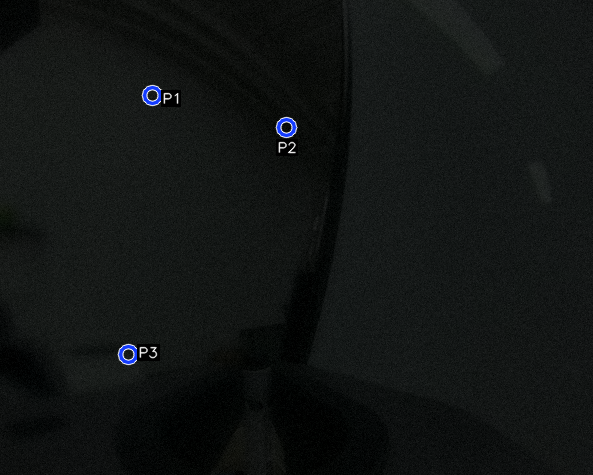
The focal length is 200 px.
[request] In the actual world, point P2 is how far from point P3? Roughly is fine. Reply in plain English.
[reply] Just about 2384 millimeters.
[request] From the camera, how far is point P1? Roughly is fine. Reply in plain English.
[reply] Around 1049 millimeters.
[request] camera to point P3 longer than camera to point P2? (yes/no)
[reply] No
